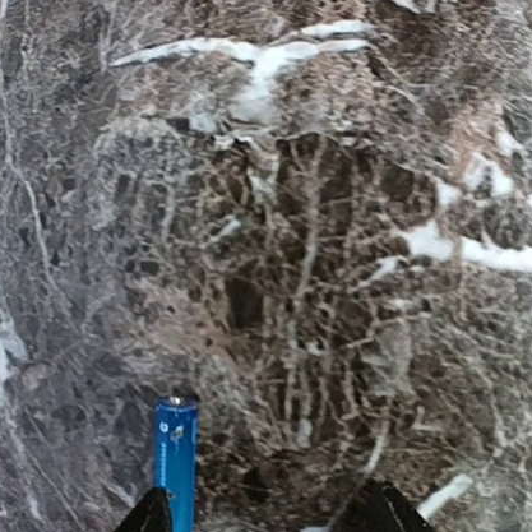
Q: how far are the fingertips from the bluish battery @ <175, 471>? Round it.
around 0.03 m

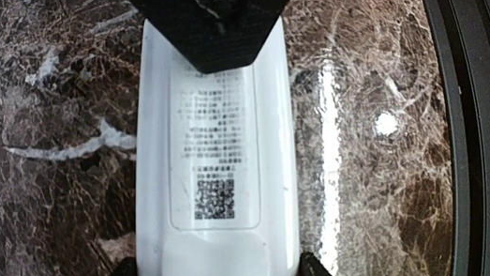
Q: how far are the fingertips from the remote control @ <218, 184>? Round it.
around 0.03 m

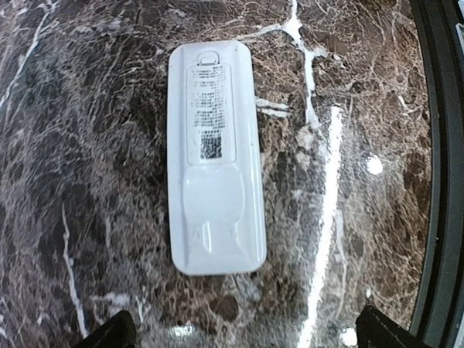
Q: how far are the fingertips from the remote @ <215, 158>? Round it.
around 0.08 m

